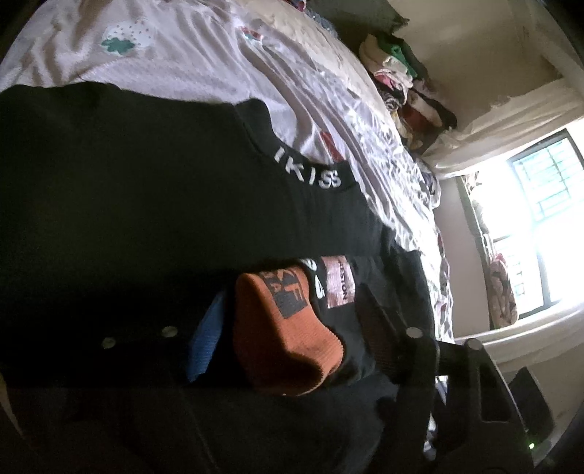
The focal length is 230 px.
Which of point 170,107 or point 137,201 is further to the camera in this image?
point 170,107

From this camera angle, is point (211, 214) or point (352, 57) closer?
point (211, 214)

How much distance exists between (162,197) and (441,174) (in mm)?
1971

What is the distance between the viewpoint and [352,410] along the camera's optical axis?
0.150m

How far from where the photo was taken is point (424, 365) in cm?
5.3

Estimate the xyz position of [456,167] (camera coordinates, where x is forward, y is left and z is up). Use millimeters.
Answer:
(1396, -1324, 524)

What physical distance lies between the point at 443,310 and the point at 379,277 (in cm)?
38.8

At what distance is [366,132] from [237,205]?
0.433 m

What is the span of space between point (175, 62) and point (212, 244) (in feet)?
0.575

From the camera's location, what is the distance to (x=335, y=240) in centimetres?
20.5

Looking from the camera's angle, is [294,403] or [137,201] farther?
[294,403]

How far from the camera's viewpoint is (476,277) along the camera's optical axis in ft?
4.286

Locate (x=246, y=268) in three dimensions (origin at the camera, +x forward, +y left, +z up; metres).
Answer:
(0.133, 0.027, -0.021)

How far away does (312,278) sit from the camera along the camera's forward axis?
15.7cm

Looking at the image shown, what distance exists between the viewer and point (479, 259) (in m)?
1.326

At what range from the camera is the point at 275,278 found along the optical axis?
0.124 meters

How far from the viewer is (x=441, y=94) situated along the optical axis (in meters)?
1.329

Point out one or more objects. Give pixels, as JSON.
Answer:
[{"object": "bright window", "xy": [540, 218]}]
